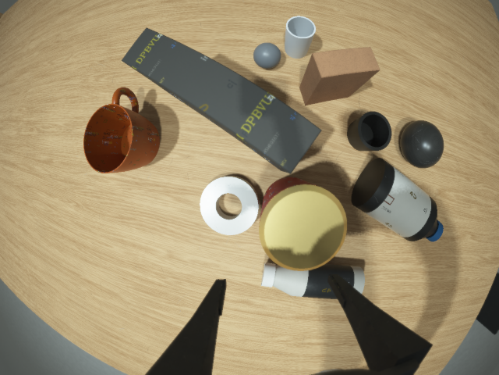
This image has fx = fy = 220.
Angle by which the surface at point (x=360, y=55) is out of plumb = 90°
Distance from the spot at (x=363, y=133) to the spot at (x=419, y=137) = 7.5 centimetres
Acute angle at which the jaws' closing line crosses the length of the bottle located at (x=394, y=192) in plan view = 29°
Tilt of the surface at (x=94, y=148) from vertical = 2°
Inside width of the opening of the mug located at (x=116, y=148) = 7.7 centimetres
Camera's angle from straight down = 7°
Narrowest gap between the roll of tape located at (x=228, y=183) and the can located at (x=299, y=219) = 0.5 centimetres
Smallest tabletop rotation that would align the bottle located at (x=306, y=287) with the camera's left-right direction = 8°
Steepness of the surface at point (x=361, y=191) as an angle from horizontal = 90°
